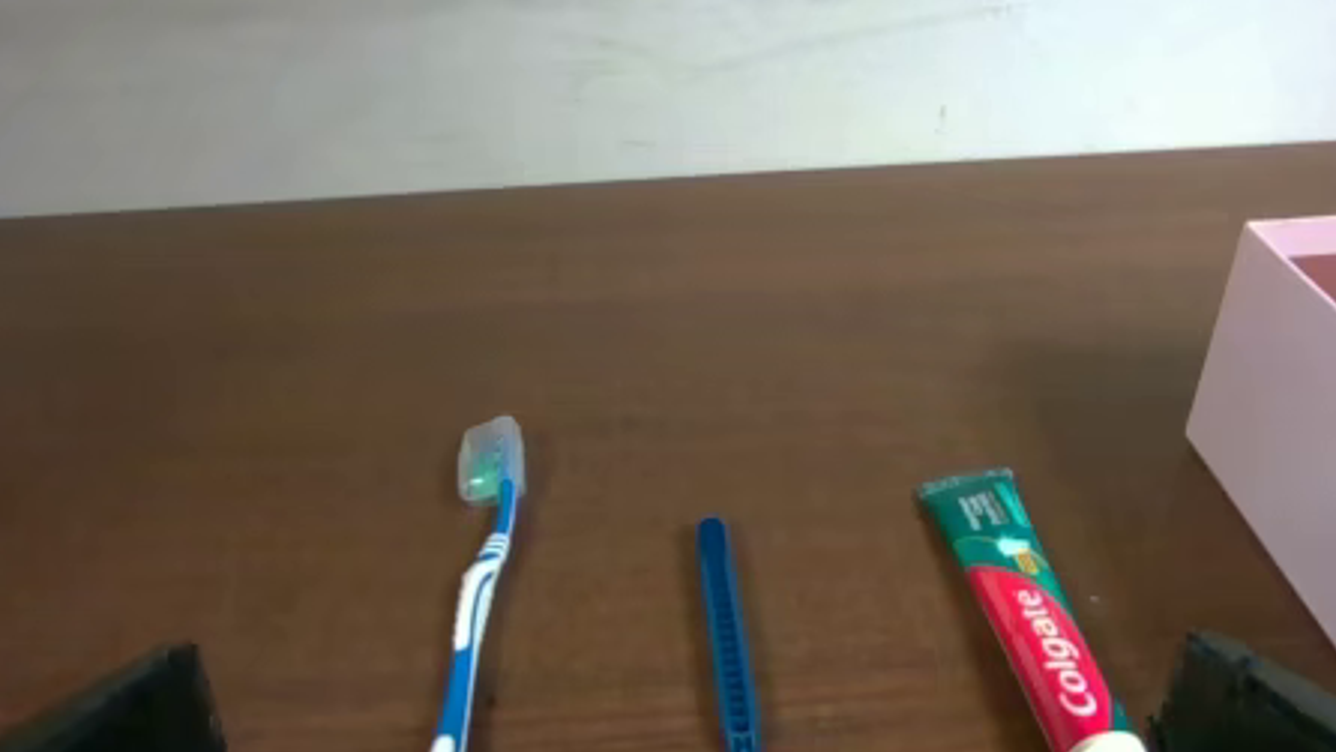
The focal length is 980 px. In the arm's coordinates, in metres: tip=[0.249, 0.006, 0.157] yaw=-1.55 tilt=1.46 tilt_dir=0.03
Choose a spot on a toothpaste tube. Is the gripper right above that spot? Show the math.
Toothpaste tube: at (972, 504)
Going straight down, the gripper lands: below the image
Error right in the image ≈ 0.087 m
Error up in the image ≈ 0.198 m
Image right, in the arm's axes = (cos(yaw), sin(yaw)) = (cos(-1.55), sin(-1.55)) = (0.021, -1.000)
Image up, in the arm's axes = (-sin(yaw), cos(yaw)) = (1.000, 0.021)
Move = error right × image right + error up × image up = 0.087 × (0.021, -1.000) + 0.198 × (1.000, 0.021) = (0.200, -0.083) m
Target = tip + move = (0.249, 0.006) + (0.200, -0.083) = (0.449, -0.077) m
Distance to move = √(0.200² + (-0.083)²) = 0.217 m
Lined up (within 0.02 m)? 0.217 ≥ 0.02, so no
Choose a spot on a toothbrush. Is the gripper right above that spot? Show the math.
Toothbrush: at (492, 474)
Going straight down, the gripper lands: below the image
Error right in the image ≈ -0.089 m
Error up in the image ≈ 0.229 m
Image right, in the arm's axes = (cos(yaw), sin(yaw)) = (cos(-1.55), sin(-1.55)) = (0.021, -1.000)
Image up, in the arm's axes = (-sin(yaw), cos(yaw)) = (1.000, 0.021)
Move = error right × image right + error up × image up = -0.089 × (0.021, -1.000) + 0.229 × (1.000, 0.021) = (0.227, 0.094) m
Target = tip + move = (0.249, 0.006) + (0.227, 0.094) = (0.476, 0.100) m
Distance to move = √(0.227² + 0.094²) = 0.246 m
Lined up (within 0.02 m)? 0.246 ≥ 0.02, so no
